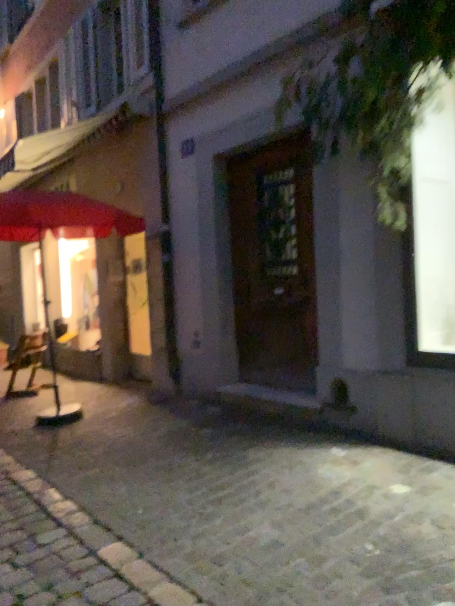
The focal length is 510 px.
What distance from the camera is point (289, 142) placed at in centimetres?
441

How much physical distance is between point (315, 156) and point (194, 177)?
5.06 feet

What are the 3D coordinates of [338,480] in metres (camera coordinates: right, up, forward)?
(0.65, -1.06, 2.93)

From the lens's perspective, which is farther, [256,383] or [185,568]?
[256,383]

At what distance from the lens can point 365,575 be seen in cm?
208

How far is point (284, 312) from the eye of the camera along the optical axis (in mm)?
4531

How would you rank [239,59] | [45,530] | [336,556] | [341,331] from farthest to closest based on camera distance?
[239,59], [341,331], [45,530], [336,556]

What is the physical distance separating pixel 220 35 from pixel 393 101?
2.29 metres

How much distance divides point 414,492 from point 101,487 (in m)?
1.83

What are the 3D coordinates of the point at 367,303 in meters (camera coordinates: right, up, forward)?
(1.00, -0.05, 3.61)

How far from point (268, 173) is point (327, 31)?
4.15ft

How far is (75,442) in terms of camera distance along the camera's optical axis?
402 centimetres

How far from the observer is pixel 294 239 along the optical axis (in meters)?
4.39

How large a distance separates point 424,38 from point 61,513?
11.1 ft

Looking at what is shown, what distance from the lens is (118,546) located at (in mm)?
2449

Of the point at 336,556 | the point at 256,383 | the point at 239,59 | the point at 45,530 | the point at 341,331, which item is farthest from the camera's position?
the point at 256,383

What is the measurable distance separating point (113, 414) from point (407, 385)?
265 centimetres

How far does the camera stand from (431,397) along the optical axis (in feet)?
10.7

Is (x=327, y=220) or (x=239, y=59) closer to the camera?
(x=327, y=220)

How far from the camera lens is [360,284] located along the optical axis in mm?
3645

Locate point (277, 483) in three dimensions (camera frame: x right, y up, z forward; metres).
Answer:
(0.30, -1.09, 2.96)

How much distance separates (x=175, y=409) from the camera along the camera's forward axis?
4668mm
